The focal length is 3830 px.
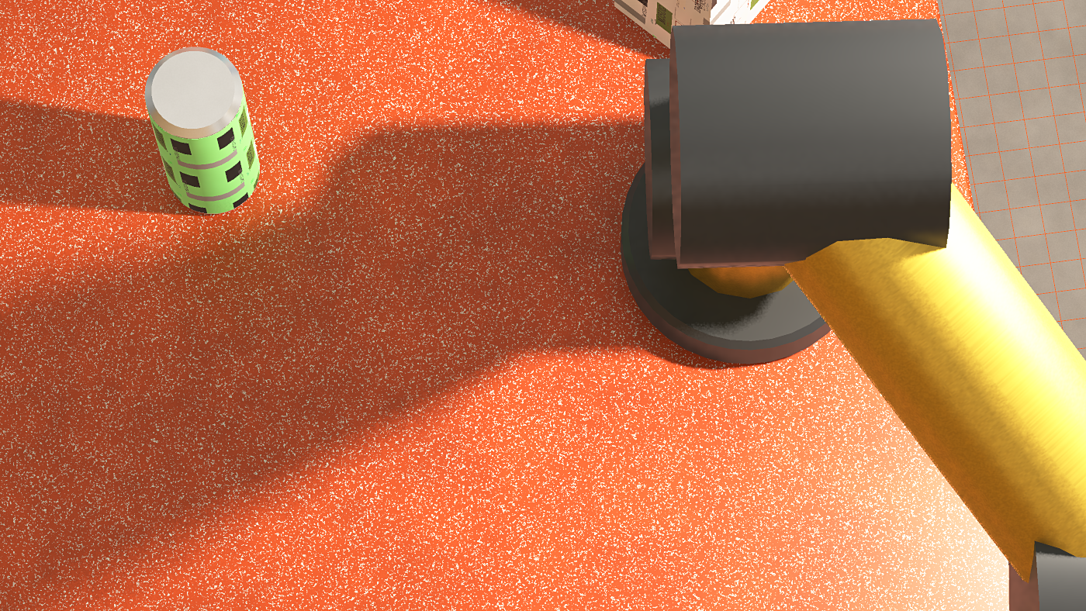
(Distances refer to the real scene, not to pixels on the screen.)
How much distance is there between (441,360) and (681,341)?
136mm

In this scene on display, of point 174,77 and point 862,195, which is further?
point 174,77

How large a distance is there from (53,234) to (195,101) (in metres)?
0.17

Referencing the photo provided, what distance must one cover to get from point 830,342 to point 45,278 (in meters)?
0.45

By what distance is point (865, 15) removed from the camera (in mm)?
2219

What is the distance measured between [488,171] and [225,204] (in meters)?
0.15

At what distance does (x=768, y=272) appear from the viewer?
6.868 feet

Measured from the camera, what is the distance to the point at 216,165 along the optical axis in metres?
2.10

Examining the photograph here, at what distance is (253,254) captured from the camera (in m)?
2.18

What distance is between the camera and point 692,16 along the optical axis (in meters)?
2.14

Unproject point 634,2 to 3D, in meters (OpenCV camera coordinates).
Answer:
(0.052, -0.174, 2.191)

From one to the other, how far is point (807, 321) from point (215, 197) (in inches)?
13.37

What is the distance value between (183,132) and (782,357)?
0.36 meters

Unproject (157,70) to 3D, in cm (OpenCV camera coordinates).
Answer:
(-20.8, -12.7, 206.7)

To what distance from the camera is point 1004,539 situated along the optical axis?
5.587 feet

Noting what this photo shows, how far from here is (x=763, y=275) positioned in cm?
209.6

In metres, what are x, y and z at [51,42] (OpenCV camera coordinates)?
(-0.285, -0.153, 2.216)

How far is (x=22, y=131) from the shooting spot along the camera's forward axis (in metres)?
2.20

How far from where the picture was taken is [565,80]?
2.21 m

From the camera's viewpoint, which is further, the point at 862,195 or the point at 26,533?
the point at 26,533
